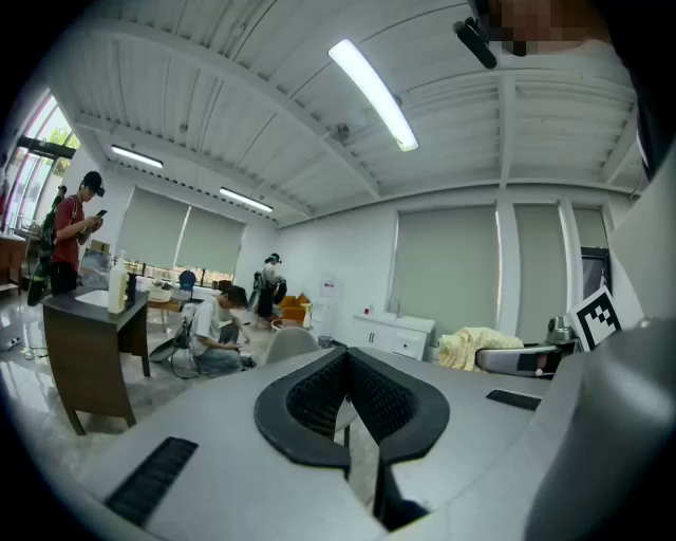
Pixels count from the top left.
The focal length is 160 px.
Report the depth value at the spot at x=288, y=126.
1543 mm

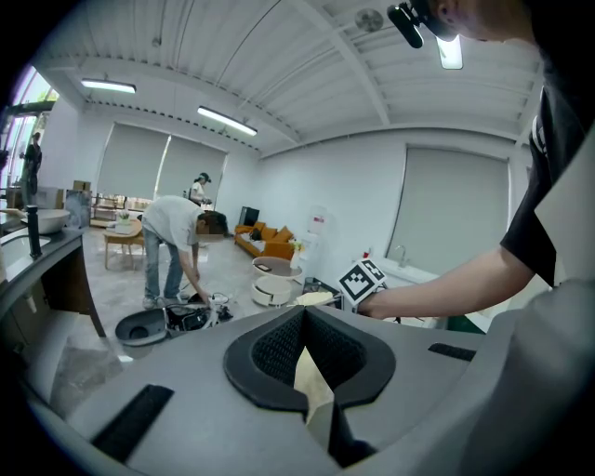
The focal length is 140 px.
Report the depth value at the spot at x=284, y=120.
2268 mm

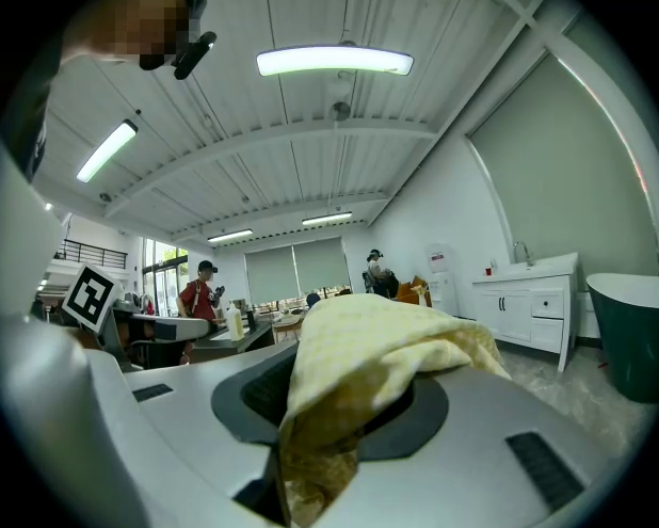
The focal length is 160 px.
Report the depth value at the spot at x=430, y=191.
2323 mm

